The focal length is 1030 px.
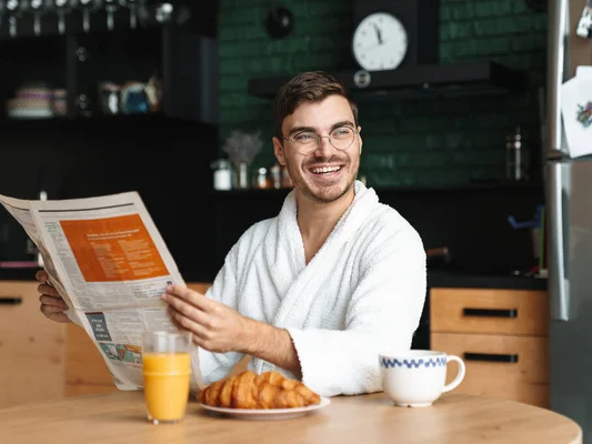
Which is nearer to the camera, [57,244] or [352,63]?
[57,244]

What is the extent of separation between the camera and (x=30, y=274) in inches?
174

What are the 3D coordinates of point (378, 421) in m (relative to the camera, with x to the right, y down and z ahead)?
(0.13, 0.32, 1.65)

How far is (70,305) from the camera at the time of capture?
193 centimetres

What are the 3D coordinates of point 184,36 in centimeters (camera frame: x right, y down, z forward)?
(-50, -84, 467)

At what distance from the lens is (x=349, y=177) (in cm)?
221

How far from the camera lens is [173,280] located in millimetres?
1641

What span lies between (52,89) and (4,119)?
0.90 feet

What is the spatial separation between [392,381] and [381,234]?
1.44ft

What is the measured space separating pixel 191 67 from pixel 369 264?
2.84m

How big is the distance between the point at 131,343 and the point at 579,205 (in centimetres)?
214

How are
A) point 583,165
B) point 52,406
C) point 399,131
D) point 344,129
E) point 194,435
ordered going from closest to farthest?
1. point 194,435
2. point 52,406
3. point 344,129
4. point 583,165
5. point 399,131

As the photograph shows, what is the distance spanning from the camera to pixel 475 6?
4378 millimetres

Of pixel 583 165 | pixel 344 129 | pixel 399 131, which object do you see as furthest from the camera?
pixel 399 131

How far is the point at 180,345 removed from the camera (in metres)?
1.62

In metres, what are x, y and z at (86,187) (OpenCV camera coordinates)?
(-1.03, -0.17, 5.07)

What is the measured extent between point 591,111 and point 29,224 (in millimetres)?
2326

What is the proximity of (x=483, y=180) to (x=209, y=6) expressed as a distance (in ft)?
5.16

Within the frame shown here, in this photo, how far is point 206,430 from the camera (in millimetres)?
1586

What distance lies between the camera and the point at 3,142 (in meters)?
5.27

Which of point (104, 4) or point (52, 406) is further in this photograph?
point (104, 4)

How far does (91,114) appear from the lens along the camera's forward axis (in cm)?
475

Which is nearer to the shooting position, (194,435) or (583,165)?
(194,435)
